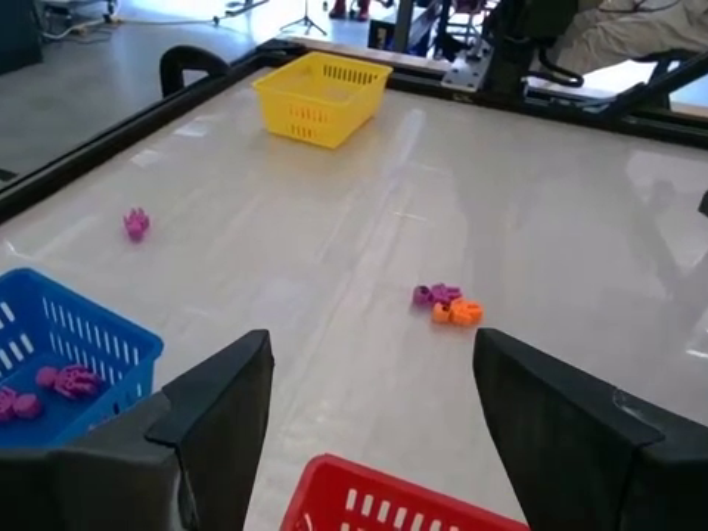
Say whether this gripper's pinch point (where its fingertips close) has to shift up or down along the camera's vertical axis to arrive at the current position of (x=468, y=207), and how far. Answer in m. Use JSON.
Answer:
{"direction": "up", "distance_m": 0.078}

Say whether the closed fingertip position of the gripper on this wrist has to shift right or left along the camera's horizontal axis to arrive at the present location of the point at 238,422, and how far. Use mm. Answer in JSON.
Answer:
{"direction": "left", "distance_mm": 24}

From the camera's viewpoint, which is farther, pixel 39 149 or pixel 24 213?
pixel 39 149

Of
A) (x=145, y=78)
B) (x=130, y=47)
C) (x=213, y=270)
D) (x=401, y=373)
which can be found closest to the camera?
(x=401, y=373)

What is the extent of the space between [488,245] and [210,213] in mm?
257

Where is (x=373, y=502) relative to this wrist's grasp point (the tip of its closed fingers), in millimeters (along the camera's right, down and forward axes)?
(4, 83, 97)

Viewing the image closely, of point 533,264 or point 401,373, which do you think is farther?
point 533,264

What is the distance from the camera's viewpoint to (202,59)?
665mm

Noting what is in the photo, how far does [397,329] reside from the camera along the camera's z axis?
0.346 metres

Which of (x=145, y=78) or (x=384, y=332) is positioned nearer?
(x=384, y=332)

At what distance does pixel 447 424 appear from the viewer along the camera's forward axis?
0.290m

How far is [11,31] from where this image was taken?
260.0 cm

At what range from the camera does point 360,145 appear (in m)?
0.575

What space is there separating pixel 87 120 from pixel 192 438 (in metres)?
2.586

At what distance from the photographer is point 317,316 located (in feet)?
1.147

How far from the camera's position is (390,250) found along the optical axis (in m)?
0.418

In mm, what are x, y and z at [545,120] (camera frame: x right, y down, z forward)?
(268, -204, 686)

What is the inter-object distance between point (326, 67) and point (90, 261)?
1.360 feet

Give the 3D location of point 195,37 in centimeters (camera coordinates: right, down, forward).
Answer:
(-111.3, -159.8, 329.2)

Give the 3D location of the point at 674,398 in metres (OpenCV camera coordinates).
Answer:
(0.208, 0.087, 0.319)

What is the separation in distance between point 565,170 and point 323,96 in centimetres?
32.2

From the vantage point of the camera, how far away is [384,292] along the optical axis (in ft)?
1.230

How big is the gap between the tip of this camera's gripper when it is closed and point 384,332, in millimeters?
235

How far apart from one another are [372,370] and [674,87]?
533 millimetres

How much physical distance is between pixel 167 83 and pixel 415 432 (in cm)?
61.2

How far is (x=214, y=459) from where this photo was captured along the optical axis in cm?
6.9

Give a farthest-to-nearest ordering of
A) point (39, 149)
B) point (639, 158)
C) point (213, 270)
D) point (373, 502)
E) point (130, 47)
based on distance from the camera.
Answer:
point (130, 47) > point (39, 149) > point (639, 158) > point (213, 270) > point (373, 502)
